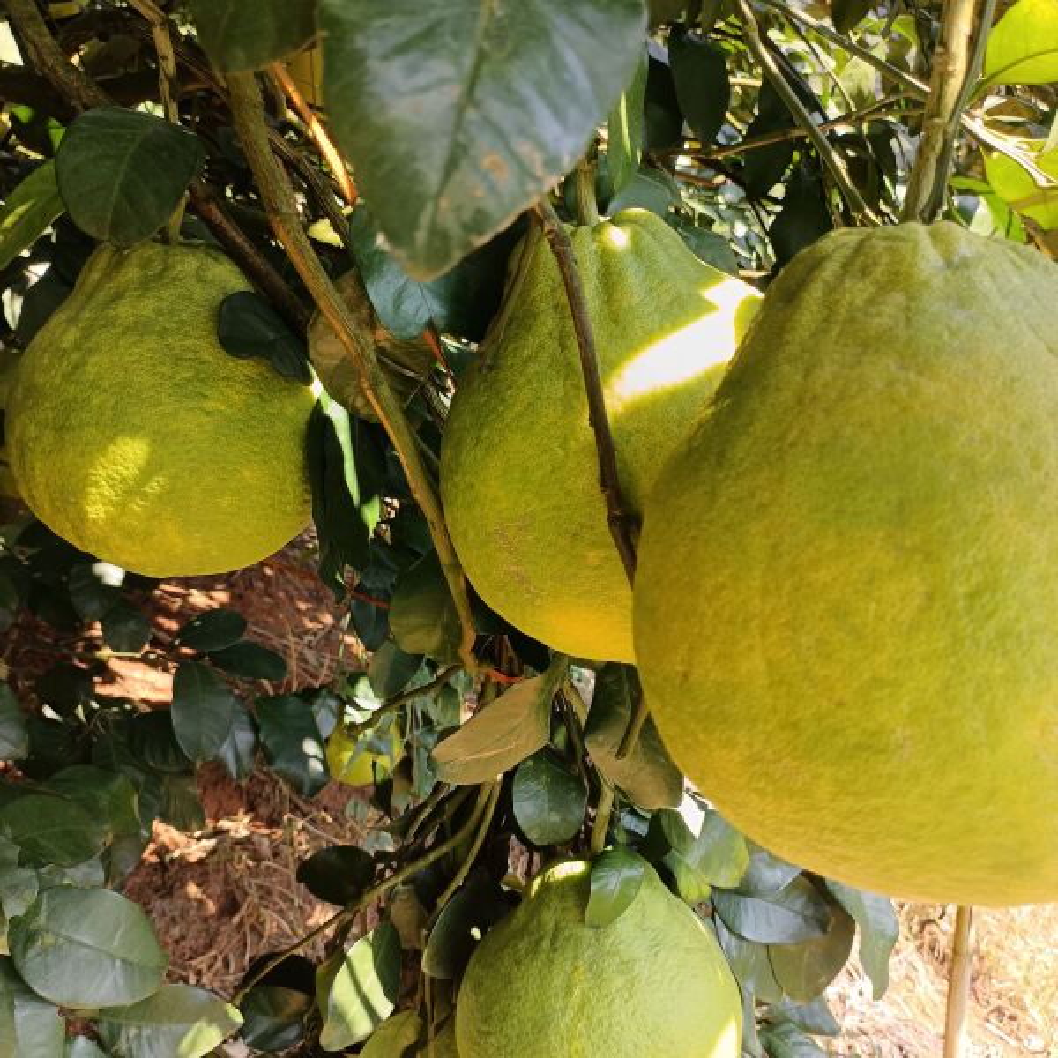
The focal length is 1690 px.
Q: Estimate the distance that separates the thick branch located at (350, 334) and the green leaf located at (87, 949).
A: 37.2 centimeters
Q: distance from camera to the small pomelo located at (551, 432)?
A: 62.4 centimeters
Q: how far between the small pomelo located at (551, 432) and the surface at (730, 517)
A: 13.0 centimeters
